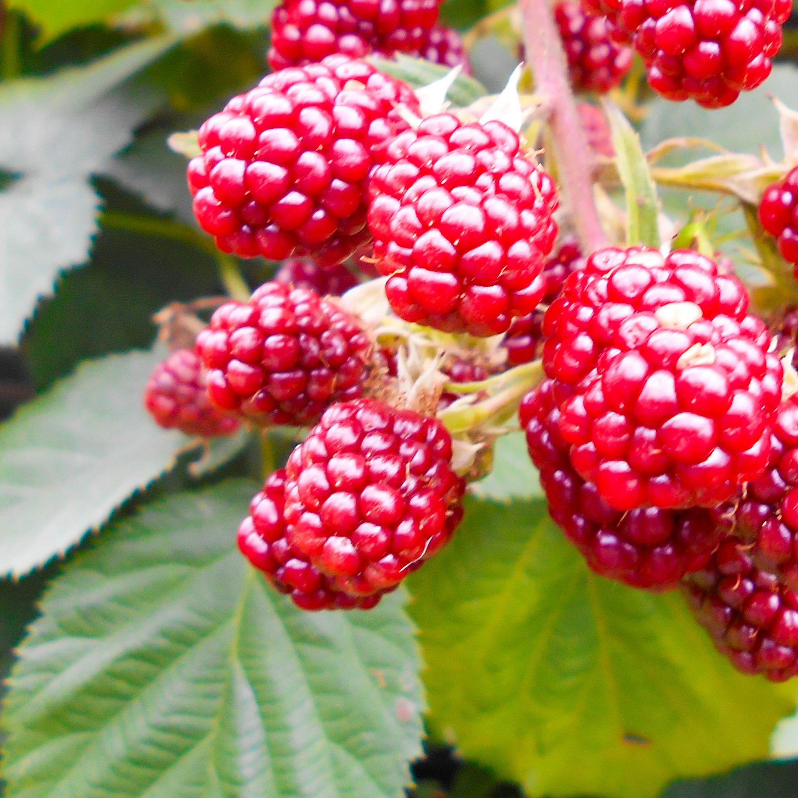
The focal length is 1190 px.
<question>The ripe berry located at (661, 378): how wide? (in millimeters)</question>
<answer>22 mm</answer>
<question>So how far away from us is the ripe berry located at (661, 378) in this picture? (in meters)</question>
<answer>0.094 m</answer>
